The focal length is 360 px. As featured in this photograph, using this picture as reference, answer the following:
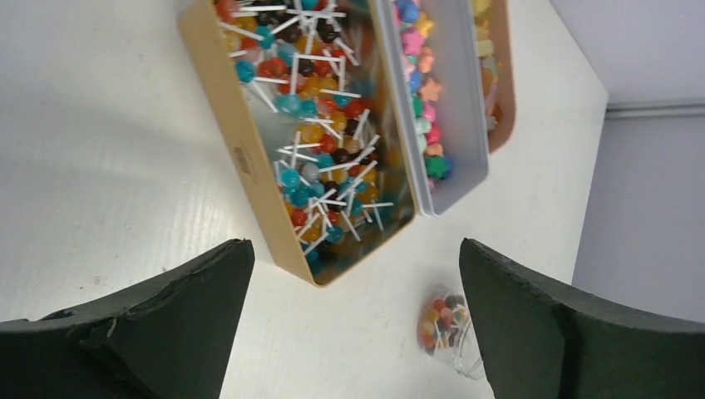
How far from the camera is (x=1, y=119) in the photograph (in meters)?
0.169

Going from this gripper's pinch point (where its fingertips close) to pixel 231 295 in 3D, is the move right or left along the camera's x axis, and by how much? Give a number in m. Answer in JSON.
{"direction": "left", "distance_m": 0.043}

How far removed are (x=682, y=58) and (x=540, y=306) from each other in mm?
752

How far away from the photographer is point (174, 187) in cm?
22.3

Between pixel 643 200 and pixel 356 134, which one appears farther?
pixel 643 200

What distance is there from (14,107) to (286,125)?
146mm

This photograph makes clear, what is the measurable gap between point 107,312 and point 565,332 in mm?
93

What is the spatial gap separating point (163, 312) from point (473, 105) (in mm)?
309

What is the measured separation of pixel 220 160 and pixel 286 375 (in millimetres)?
184

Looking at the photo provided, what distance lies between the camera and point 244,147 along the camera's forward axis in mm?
216

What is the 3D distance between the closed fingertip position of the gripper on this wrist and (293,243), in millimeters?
91

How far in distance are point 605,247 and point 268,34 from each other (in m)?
0.862

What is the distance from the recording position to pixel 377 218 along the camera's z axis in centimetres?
31.0

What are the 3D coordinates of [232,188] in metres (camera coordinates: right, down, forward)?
(-0.086, -0.010, 0.246)

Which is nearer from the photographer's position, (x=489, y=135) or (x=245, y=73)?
(x=245, y=73)

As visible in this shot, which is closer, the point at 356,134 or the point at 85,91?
the point at 85,91

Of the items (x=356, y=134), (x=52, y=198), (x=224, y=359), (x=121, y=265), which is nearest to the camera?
(x=224, y=359)

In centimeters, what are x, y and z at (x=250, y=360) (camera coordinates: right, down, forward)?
(-8.2, 12.0, 27.4)

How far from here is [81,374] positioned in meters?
0.059

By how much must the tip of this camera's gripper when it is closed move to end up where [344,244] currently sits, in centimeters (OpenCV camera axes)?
(-0.9, 1.5, 13.8)

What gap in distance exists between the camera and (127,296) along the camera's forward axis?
85 mm

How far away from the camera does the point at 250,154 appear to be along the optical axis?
214mm

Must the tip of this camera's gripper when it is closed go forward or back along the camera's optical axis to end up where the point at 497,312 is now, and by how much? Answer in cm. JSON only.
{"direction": "back", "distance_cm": 4.1}

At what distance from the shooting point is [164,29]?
20.7 cm

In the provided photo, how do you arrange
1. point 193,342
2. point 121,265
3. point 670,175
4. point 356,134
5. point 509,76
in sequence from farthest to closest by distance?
1. point 670,175
2. point 509,76
3. point 356,134
4. point 121,265
5. point 193,342

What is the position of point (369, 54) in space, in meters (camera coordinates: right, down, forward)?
(0.008, -0.108, 0.263)

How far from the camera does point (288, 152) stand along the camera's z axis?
0.264 meters
